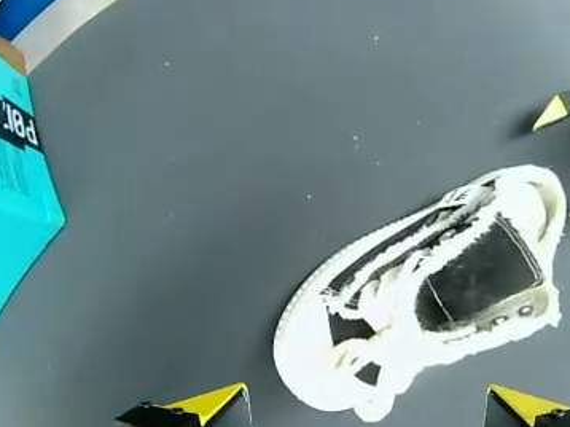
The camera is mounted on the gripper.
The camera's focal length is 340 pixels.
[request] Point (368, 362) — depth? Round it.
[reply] around 0.18 m
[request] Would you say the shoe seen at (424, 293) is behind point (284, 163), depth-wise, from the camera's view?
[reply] no
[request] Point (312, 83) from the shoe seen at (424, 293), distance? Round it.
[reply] around 0.20 m
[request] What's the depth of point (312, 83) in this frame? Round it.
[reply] around 0.28 m
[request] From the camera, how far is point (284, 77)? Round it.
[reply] around 0.28 m
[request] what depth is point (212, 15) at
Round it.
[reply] around 0.30 m
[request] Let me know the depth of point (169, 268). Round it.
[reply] around 0.26 m
